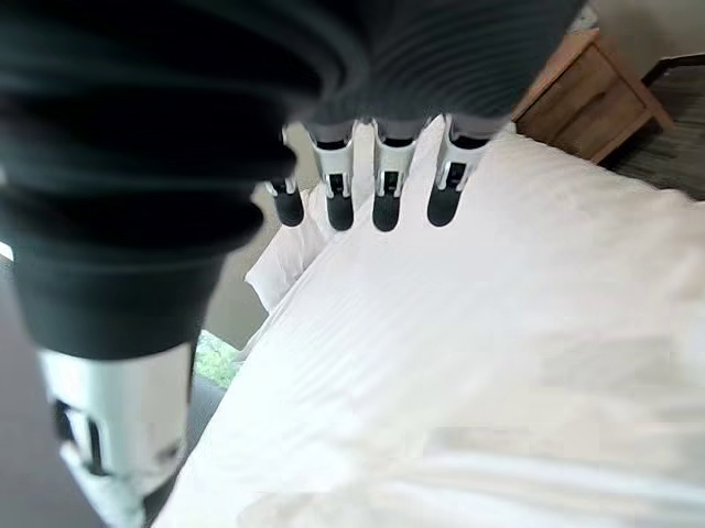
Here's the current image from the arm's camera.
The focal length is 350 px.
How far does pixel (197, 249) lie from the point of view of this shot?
Around 6.5 centimetres
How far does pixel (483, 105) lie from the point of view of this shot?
Around 8.8 centimetres
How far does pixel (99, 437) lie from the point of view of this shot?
Around 7.5 centimetres
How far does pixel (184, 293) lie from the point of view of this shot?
Around 7.0 centimetres
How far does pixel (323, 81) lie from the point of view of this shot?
Around 6.4 centimetres
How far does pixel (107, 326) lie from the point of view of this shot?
Around 6.6 centimetres
